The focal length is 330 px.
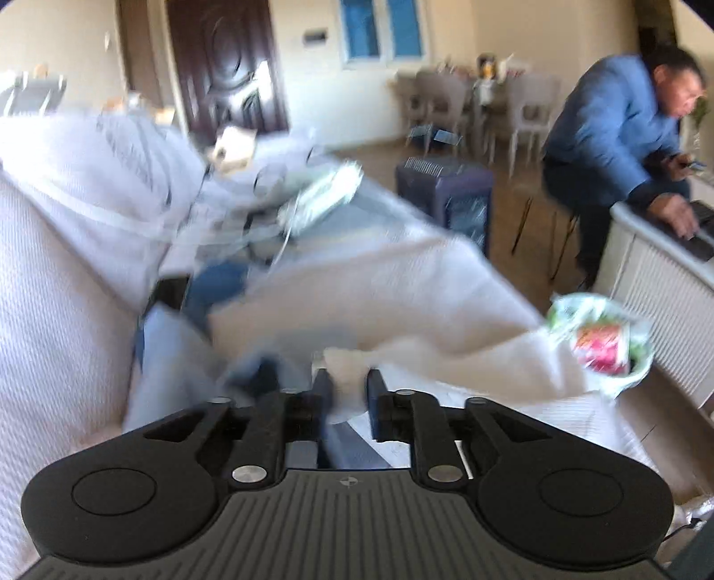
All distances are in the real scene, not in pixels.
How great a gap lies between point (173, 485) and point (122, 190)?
31.10 inches

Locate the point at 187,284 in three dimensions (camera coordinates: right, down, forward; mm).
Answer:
(-300, -27, 569)

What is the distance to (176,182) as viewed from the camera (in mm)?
935

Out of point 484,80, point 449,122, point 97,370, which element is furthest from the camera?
point 449,122

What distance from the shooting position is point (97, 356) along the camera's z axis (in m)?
0.322

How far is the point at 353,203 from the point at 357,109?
2.965 metres

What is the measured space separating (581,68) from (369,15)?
2.130m

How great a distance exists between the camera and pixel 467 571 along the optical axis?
1.41 inches

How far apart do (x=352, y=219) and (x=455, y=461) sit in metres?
0.594

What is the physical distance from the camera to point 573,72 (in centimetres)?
181.6

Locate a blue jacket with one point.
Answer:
(616,125)

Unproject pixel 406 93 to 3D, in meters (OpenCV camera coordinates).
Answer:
(0.524, -1.922, 2.672)

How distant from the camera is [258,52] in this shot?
8.290ft

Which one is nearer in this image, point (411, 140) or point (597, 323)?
point (597, 323)

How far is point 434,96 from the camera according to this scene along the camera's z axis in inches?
89.98

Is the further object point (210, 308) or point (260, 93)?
point (260, 93)

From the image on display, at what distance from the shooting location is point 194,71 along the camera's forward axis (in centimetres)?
246.3

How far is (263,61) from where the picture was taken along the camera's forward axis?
8.512 feet
